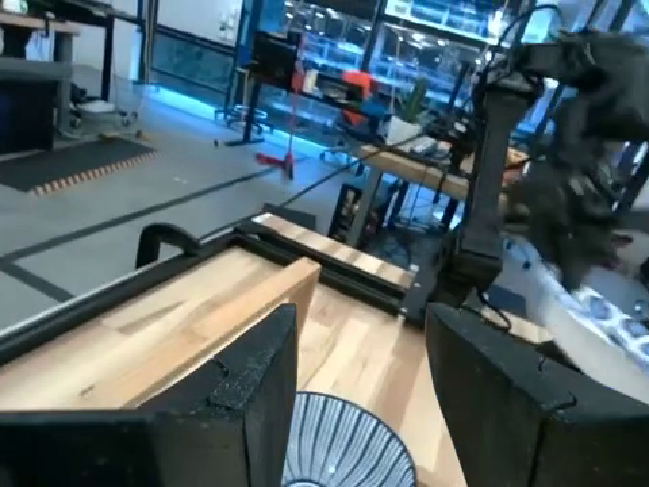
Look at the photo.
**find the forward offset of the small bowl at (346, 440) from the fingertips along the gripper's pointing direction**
15.9 centimetres.

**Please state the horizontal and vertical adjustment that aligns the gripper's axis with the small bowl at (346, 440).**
Right by 0.7 centimetres; down by 18.9 centimetres.

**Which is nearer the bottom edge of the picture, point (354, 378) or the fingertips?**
Point (354, 378).

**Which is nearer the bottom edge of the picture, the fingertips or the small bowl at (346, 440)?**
The small bowl at (346, 440).

